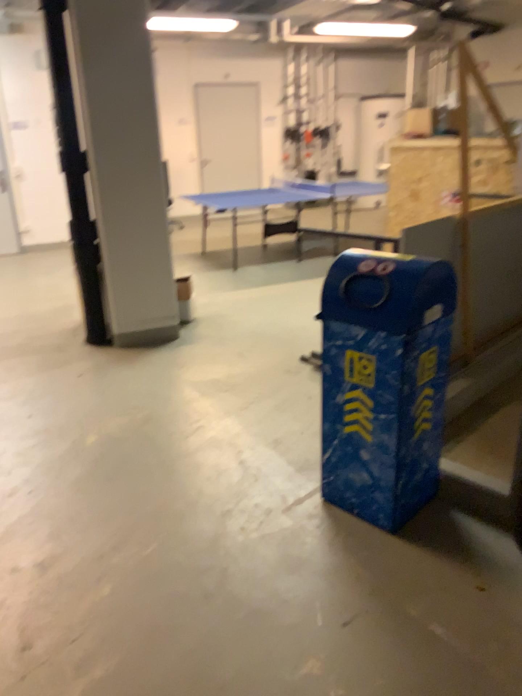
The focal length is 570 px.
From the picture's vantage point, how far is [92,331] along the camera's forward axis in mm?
4402

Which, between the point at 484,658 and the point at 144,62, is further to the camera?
the point at 144,62

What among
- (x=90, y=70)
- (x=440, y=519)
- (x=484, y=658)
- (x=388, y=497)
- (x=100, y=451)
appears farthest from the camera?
(x=90, y=70)

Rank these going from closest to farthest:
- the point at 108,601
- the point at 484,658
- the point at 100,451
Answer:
the point at 484,658 < the point at 108,601 < the point at 100,451

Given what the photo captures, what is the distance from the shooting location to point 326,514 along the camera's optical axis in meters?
2.44

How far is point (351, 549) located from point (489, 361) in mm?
2043

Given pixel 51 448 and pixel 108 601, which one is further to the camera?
pixel 51 448

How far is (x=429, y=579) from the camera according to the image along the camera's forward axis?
2.06 meters

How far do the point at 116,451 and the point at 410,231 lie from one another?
7.19ft

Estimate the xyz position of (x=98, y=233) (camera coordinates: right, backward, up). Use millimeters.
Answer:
(-1158, -4066, 762)

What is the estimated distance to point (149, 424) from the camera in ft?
10.7

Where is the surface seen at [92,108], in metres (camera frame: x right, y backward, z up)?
(-1.11, -3.77, 1.54)

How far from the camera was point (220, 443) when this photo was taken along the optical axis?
3.03m

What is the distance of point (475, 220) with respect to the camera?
3.86 m

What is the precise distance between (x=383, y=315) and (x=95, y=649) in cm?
146

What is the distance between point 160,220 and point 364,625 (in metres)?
3.17

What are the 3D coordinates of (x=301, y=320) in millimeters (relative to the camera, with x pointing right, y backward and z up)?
(364, -4934, 170)

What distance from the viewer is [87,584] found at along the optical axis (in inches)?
82.5

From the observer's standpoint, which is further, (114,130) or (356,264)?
(114,130)

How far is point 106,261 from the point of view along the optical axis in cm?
412

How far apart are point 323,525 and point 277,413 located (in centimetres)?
103

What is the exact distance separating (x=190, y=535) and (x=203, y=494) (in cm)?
28

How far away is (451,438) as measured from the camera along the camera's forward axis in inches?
119
